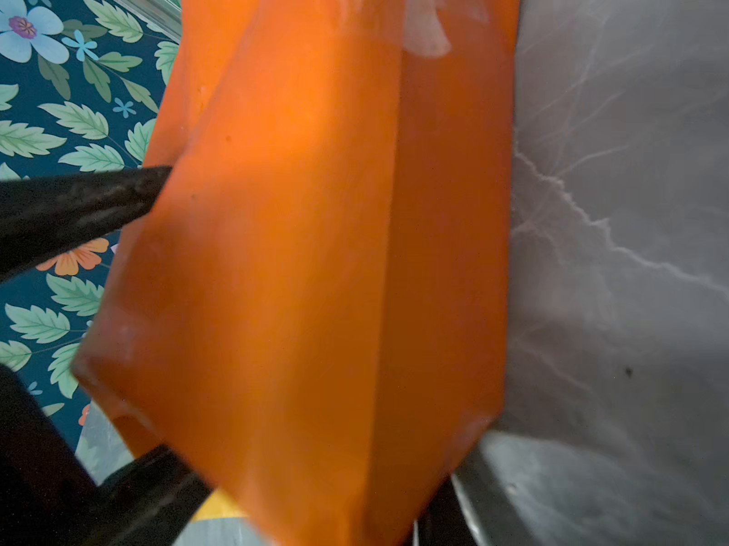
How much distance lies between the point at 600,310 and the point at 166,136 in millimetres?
162

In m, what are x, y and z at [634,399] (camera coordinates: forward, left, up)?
(0.065, -0.065, -0.029)

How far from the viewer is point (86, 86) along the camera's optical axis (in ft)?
1.812

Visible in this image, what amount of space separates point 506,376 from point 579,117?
80 millimetres

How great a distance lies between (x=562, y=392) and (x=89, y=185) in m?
0.131

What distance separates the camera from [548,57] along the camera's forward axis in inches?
3.83

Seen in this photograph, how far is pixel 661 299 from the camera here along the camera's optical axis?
6.4 centimetres

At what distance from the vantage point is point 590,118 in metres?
0.084

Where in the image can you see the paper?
(315, 283)

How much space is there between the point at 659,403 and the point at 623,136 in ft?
0.223

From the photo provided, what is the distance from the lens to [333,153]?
4.8 cm

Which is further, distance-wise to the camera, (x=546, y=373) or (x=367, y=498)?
(x=546, y=373)

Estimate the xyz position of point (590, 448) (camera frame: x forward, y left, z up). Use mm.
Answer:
(70, -57, -42)

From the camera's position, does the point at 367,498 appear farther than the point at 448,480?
No

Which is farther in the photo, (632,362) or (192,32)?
(192,32)

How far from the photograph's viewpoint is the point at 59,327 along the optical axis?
1.827 ft

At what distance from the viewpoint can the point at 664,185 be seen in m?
0.067

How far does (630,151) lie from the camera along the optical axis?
0.243ft
